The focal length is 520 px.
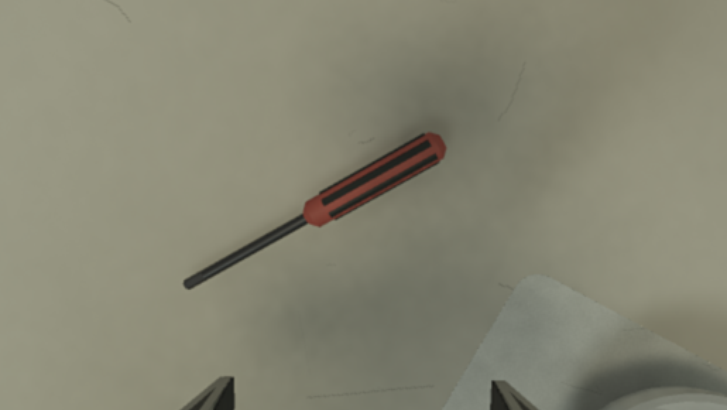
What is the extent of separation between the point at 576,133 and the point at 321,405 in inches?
6.31

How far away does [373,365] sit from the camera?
0.227 m

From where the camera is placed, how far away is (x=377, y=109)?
214 mm

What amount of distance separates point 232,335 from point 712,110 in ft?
0.721

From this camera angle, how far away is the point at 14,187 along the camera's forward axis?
9.07 inches

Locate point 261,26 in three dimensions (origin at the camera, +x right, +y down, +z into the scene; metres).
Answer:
(-0.042, -0.074, 0.214)

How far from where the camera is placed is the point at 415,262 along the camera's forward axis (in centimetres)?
22.0

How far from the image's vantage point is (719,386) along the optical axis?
0.216 metres

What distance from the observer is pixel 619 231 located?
8.36 inches

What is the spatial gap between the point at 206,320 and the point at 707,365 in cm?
21.6

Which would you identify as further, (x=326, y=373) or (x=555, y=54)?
(x=326, y=373)

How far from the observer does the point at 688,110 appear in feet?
0.673

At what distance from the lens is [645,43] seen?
20.4 cm

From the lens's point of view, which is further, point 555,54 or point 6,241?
point 6,241

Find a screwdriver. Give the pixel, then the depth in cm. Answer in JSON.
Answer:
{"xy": [343, 197], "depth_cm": 20.6}

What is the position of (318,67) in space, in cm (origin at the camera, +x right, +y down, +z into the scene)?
(-1.9, -5.7, 21.4)

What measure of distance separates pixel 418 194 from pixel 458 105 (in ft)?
0.130
